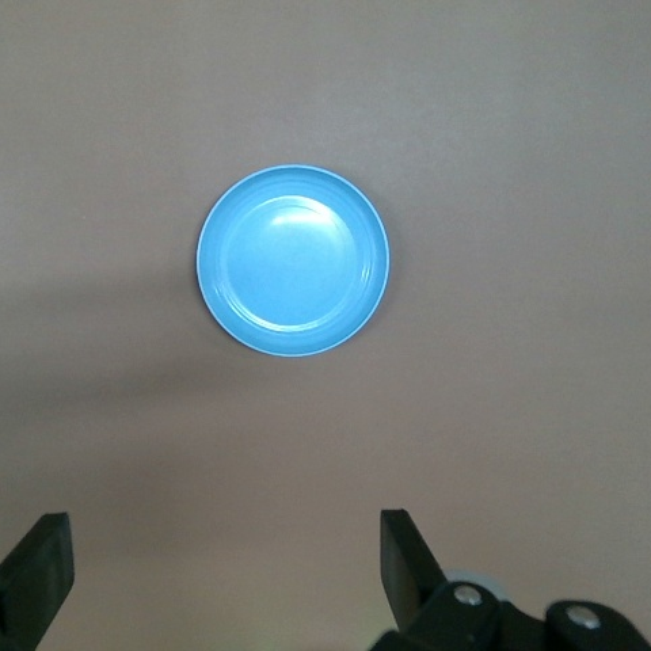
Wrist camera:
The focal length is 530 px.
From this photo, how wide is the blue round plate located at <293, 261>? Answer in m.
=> 0.200 meters
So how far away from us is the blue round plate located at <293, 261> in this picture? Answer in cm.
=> 55.8 centimeters
